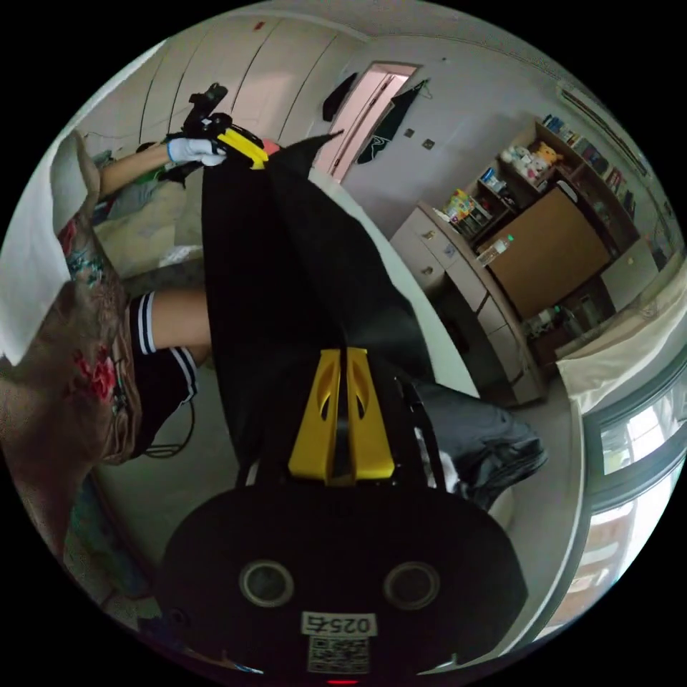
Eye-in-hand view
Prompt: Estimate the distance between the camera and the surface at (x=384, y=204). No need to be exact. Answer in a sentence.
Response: The camera sees the surface at (x=384, y=204) at a depth of 183 cm.

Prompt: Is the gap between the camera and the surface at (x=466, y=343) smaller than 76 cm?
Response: no

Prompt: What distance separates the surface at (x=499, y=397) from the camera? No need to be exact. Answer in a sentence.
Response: The surface at (x=499, y=397) lies at roughly 110 cm from the camera.

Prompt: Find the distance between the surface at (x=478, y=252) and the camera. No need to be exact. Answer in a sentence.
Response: The surface at (x=478, y=252) sits 102 cm from the camera.

